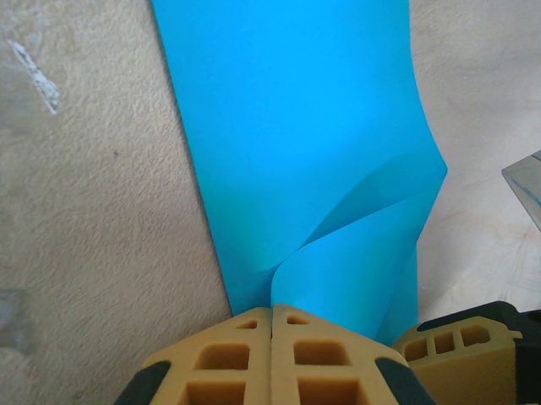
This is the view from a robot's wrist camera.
### Compute the distance from the fingertips to the teal-blue paper located at (319, 166). Answer in centimetres. Roughly is fine.
Roughly 5 centimeters.

